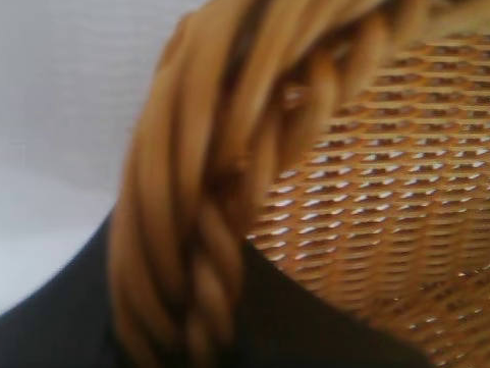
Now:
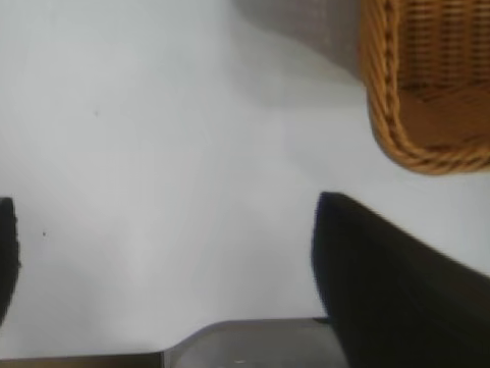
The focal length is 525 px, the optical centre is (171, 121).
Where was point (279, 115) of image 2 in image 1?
[4, 277]
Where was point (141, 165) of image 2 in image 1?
out of view
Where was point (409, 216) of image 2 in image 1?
out of view
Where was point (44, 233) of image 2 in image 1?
out of view
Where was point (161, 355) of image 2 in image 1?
out of view
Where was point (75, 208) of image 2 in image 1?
out of view
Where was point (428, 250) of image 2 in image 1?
on the gripper
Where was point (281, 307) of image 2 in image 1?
out of view
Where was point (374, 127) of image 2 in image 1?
out of view
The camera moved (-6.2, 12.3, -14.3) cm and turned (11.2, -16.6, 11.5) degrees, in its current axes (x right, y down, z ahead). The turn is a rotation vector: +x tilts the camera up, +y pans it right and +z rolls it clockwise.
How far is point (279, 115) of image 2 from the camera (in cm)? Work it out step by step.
In image 1: (4, 277)
Lens distortion: small
With the camera's turn undone = (4, 277) rotated by (-11.2, 16.6, -11.5) degrees = (200, 405)
Shift in y = 405 − 115 = 290 px
Pixels from centre = 405 − 121 = 284 px
Depth = (focal length × move down − pixels from centre × move ahead) / shift = (525 × 12.3 − 284 × (-14.3)) / 290 = (6457.5 − (-4061.2)) / 290 = 10518.7 / 290 = 36.3 cm
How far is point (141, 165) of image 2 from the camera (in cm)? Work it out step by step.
In image 1: out of view, so can't triangulate
Estimated depth ≈ 36.3 cm
